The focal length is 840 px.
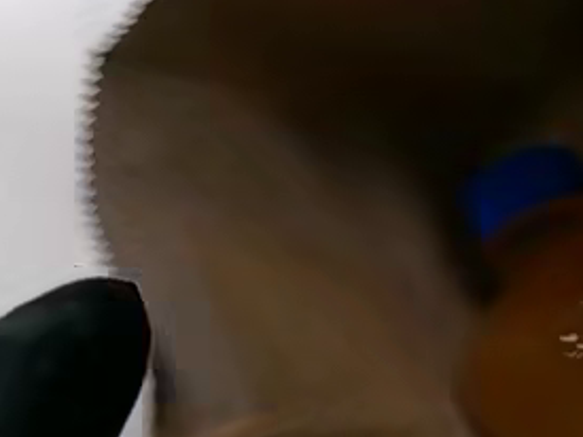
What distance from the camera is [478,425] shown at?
0.443 ft

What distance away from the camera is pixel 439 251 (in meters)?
0.149

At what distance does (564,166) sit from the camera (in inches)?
5.94

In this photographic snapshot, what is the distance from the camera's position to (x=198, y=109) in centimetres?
12.0

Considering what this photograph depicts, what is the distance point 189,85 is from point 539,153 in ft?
0.231

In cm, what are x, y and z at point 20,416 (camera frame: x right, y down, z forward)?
(-2.2, 1.6, 6.8)

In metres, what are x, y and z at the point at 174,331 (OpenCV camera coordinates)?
(-0.013, 0.013, 0.098)

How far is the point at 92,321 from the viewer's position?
8.6 cm

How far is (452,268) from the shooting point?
150mm

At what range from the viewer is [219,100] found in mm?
122

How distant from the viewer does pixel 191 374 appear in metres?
0.096

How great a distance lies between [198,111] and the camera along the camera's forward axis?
11.9cm

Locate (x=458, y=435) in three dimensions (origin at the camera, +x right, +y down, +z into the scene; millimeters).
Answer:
(26, 33, 126)
